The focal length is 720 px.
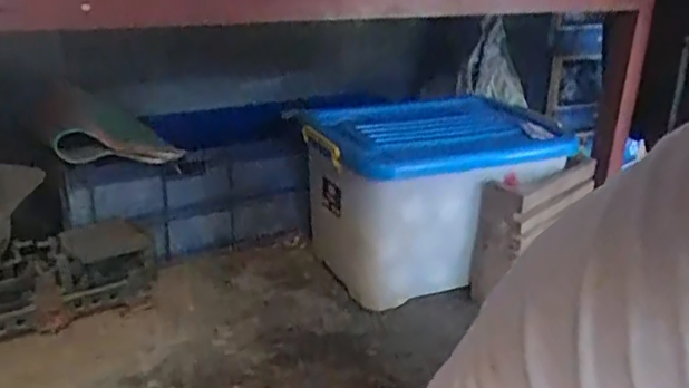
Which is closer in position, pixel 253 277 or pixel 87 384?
pixel 87 384

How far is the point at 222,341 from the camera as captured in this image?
1426mm

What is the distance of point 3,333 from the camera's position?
1.371 meters

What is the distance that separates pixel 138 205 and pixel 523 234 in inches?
32.22

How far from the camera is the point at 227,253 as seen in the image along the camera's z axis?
5.534ft

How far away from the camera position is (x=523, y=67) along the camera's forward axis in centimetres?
179.5

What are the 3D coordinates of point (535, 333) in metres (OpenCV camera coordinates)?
(0.061, 0.044, 0.230)

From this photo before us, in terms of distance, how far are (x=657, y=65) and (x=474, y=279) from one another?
0.599 metres

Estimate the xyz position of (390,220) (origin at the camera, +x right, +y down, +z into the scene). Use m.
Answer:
(0.094, 0.053, 1.477)

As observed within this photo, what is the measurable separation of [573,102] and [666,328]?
5.431 ft

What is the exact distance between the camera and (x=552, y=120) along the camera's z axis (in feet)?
5.665

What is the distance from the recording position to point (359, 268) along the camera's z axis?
1.555 m

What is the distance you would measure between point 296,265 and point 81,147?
52.6 cm

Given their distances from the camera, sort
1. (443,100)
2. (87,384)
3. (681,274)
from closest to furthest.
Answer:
1. (681,274)
2. (87,384)
3. (443,100)

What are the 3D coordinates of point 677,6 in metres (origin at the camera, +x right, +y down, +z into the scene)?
(0.688, -0.388, 1.497)

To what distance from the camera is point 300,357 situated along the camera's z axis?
1.387m

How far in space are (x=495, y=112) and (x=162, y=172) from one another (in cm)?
78.2

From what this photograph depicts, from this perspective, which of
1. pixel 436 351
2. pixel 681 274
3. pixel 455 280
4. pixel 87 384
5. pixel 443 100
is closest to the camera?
pixel 681 274

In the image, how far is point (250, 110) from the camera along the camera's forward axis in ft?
6.795

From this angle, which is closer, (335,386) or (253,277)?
(335,386)

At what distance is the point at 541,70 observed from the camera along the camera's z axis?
1.792m

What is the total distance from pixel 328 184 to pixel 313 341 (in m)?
0.318

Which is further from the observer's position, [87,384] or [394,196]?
[394,196]
